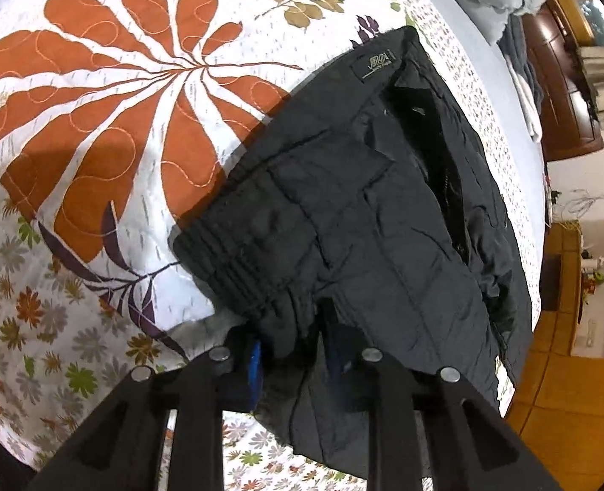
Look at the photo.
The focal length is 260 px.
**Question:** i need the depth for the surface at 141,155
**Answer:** 0.083 meters

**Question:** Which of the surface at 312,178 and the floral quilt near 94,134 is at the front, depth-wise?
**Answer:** The floral quilt near 94,134

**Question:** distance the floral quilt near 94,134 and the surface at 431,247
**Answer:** 0.212 meters

